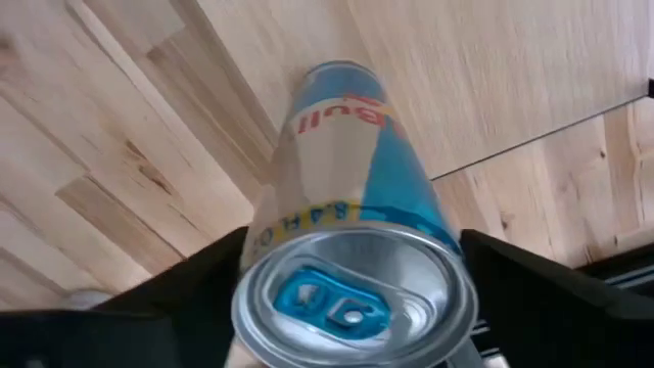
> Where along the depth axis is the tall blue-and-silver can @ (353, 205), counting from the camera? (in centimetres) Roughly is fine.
Approximately 7 cm.
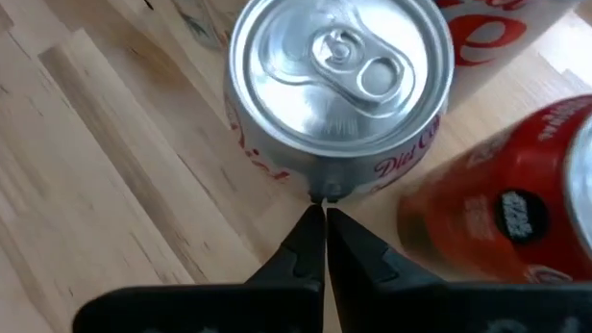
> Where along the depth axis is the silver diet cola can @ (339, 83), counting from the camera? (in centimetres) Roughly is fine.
Approximately 9 cm.
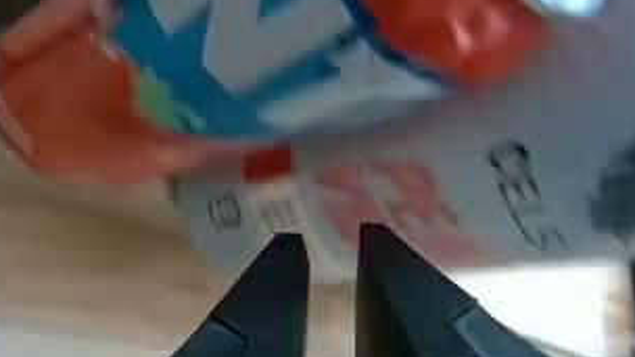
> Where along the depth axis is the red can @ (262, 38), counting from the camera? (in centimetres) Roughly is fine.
Approximately 13 cm.
